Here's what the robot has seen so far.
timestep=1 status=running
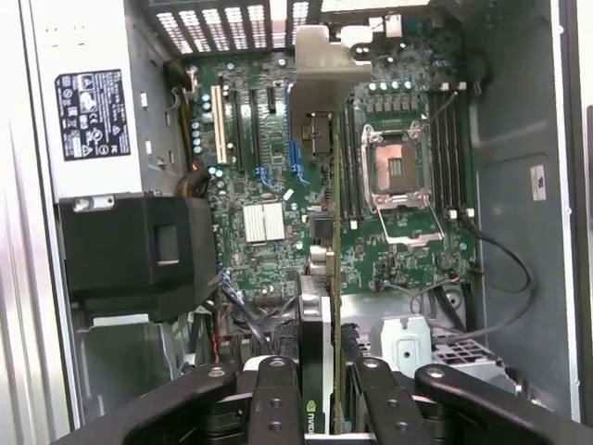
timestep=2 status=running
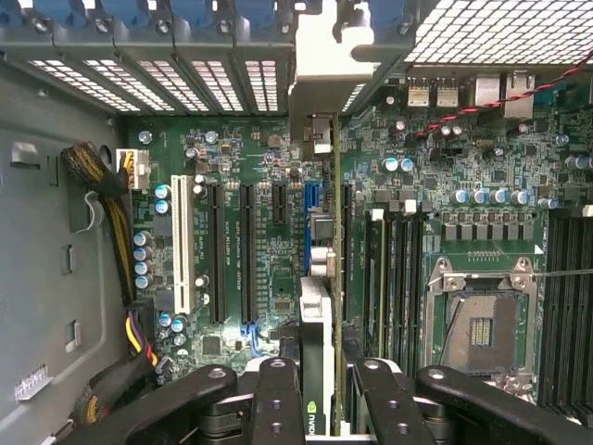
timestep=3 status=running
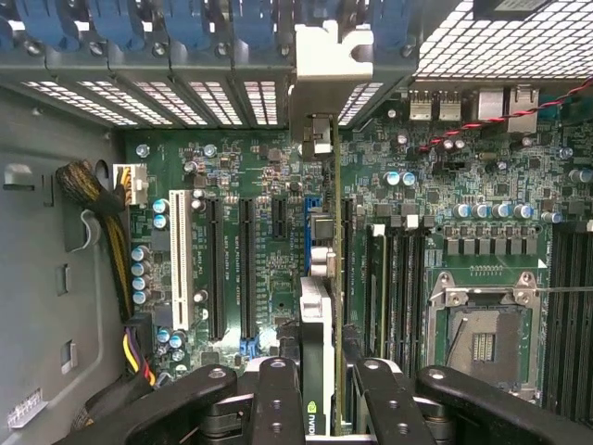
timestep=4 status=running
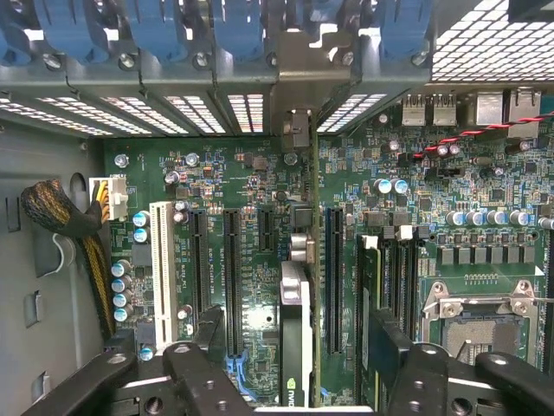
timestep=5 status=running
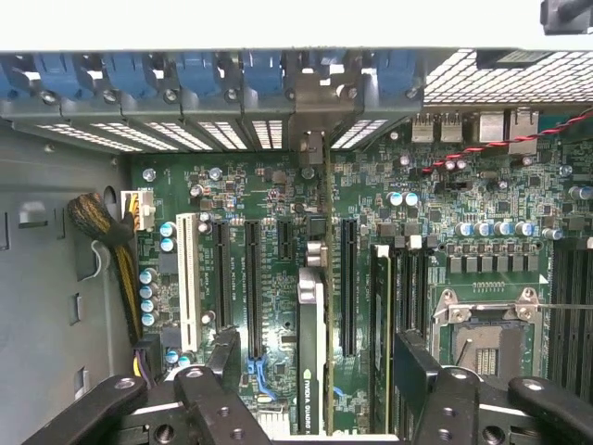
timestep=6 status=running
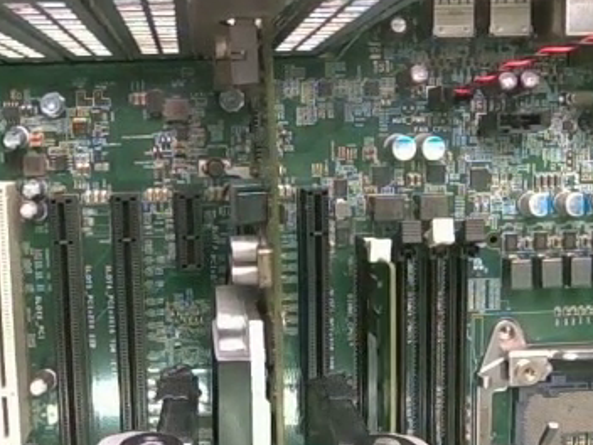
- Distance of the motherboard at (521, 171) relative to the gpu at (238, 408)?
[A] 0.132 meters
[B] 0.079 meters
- [A]
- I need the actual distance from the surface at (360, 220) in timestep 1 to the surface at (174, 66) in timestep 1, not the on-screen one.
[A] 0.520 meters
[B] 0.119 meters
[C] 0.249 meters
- [C]
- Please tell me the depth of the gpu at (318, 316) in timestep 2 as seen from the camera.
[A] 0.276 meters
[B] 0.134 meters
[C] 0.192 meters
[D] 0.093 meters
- [B]
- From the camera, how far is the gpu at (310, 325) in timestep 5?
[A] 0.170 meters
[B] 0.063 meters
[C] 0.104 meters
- [A]
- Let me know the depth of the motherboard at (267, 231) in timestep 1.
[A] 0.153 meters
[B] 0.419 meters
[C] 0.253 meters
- [B]
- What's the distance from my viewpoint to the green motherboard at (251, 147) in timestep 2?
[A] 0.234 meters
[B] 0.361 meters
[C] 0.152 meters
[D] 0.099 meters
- [A]
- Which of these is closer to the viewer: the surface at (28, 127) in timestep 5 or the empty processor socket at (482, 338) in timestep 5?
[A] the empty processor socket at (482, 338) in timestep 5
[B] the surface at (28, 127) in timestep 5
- [B]
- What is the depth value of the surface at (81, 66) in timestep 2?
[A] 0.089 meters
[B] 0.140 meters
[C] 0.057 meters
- [B]
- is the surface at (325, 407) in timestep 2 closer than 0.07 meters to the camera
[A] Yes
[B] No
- [B]
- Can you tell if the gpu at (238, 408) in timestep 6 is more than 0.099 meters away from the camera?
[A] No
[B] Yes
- [B]
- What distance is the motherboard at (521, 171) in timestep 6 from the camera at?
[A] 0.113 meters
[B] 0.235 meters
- [B]
